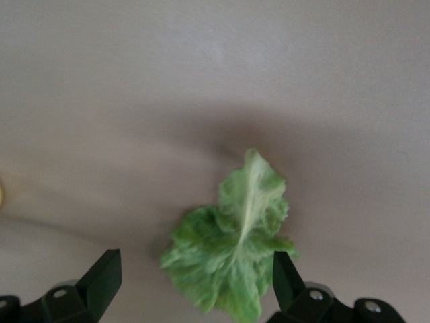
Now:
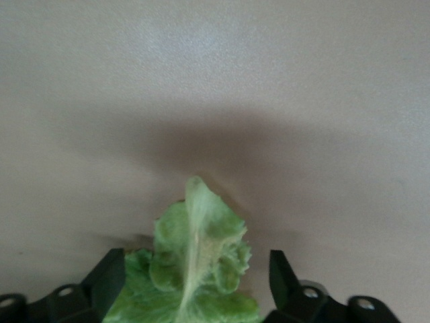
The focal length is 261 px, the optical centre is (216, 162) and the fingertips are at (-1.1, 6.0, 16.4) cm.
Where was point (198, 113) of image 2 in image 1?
[251, 105]
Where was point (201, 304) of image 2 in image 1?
[253, 241]
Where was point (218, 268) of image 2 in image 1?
[265, 216]
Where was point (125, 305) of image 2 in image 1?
[199, 242]
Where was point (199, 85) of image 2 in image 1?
[252, 85]
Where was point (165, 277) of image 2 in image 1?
[227, 223]
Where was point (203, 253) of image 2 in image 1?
[256, 203]
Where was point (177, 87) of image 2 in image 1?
[236, 88]
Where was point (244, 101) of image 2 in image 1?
[283, 97]
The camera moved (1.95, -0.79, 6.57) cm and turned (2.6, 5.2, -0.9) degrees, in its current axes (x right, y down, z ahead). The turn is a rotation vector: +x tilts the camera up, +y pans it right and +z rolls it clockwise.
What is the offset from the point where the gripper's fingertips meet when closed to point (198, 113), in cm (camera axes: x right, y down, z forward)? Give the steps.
Same point in image 1: (251, 105)
Lens distortion: small
Without the rotation = (251, 105) rotated by (-2.6, -5.2, 0.9) degrees = (228, 118)
Shift in x = 228 - 198 = 30 px
Pixels from centre = 228 - 216 = 12 px
Depth = (focal length × move right - pixels from centre × move ahead) / shift = (261 × 1.95 - 12 × 6.57) / 30 = (508.95 - 78.84) / 30 = 430.11 / 30 = 14.3 cm
Right of the camera = (x - centre x) × depth / focal length = (198 - 216) × 14.3 / 261 = -1.0 cm
Down from the camera = (y - centre y) × depth / focal length = (113 - 162) × 14.3 / 261 = -2.7 cm
From the fingertips = (right, down, depth) - fingertips = (-1.0, -2.7, 14.3) - (-1.1, 6.0, 16.4) = (0.1, -8.7, -2.1) cm
Would closing now pinch that exact spot? no
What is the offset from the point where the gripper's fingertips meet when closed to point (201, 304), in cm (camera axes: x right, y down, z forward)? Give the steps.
Same point in image 1: (253, 241)
Lens distortion: small
Without the rotation = (253, 241) rotated by (-2.6, -5.2, 0.9) degrees = (228, 254)
Shift in y = 254 - 304 = -50 px
Pixels from centre = 254 - 162 = 92 px
Depth = (focal length × move down - pixels from centre × move ahead) / shift = (261 × (-0.79) - 92 × 6.57) / (-50) = (-206.19 - 604.44) / (-50) = -810.63 / (-50) = 16.2 cm
Right of the camera = (x - centre x) × depth / focal length = (201 - 216) × 16.2 / 261 = -0.9 cm
Down from the camera = (y - centre y) × depth / focal length = (304 - 162) × 16.2 / 261 = 8.8 cm
From the fingertips = (right, down, depth) - fingertips = (-0.9, 8.8, 16.2) - (-1.1, 6.0, 16.4) = (0.2, 2.8, -0.2) cm
Would closing now pinch that exact spot? no
